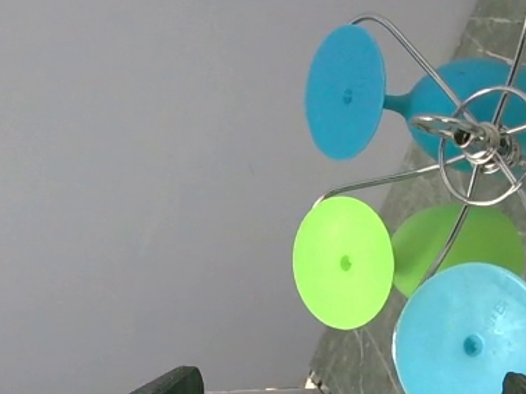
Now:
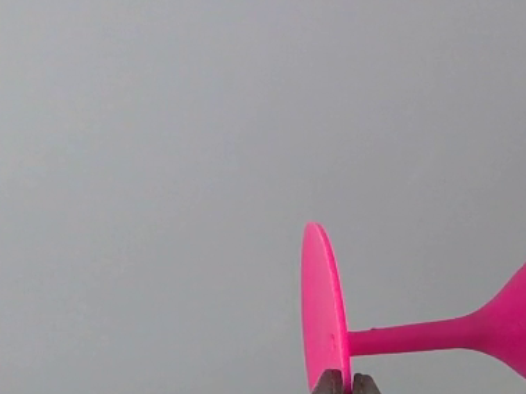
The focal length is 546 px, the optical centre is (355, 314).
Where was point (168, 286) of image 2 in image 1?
[42, 99]
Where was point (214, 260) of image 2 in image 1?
[78, 59]
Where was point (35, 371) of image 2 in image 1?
out of view
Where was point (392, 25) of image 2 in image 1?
out of view
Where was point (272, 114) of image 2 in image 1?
out of view
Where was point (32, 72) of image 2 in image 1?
out of view
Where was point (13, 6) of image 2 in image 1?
out of view
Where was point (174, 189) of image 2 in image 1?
out of view
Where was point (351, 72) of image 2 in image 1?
out of view
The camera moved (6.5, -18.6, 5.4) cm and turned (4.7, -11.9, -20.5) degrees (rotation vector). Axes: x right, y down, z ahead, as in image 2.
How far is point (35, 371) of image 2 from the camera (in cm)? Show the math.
In image 1: out of view, so can't triangulate
Depth by eye ~ 48.5 cm
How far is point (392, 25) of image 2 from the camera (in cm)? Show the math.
In image 1: out of view, so can't triangulate
Depth by eye ~ 37.0 cm
